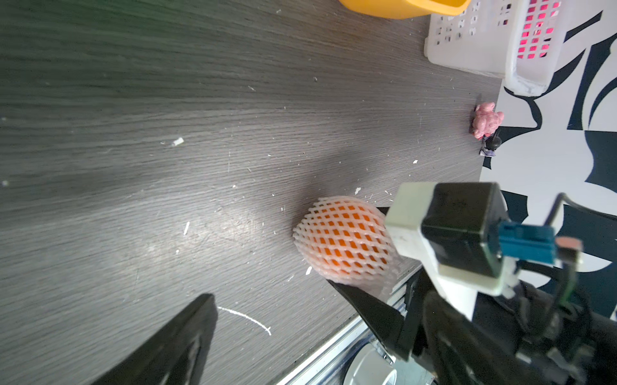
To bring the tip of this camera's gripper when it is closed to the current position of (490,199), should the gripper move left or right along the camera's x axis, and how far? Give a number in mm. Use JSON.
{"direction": "right", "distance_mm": 85}

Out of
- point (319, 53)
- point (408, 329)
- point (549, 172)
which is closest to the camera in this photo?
point (408, 329)

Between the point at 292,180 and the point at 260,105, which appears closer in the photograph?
the point at 260,105

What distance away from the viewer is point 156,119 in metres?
0.127

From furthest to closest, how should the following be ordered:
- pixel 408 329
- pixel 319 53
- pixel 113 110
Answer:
pixel 319 53
pixel 408 329
pixel 113 110

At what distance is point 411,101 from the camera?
0.963 feet

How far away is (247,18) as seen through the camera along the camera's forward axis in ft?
0.476

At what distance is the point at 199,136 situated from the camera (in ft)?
0.469

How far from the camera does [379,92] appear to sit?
247 millimetres

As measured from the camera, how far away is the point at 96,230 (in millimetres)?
122

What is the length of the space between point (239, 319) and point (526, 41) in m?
0.553

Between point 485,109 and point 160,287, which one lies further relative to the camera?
point 485,109

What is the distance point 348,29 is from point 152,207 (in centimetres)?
21.0

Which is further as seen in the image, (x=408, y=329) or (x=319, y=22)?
(x=319, y=22)

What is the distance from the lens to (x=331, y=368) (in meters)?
0.320

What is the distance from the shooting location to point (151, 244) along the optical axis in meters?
0.140

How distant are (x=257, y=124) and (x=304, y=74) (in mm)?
58

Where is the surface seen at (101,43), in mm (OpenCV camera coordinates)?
(-106, -66, 107)

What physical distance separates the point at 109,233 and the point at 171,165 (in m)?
0.049

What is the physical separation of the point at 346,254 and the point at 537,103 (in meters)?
0.679

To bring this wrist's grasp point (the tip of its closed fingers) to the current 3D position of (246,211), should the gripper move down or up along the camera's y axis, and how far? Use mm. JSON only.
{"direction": "up", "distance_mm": 30}

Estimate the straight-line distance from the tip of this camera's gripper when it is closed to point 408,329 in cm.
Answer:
8.0

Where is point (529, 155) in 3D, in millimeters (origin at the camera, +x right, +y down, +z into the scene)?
(558, -73, 557)

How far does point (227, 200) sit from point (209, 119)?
5.6 cm

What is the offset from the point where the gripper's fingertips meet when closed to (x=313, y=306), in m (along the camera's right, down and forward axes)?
(-0.001, 0.088, 0.167)

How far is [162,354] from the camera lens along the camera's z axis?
0.065 metres

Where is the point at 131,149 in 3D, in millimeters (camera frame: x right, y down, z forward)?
(-105, -19, 123)
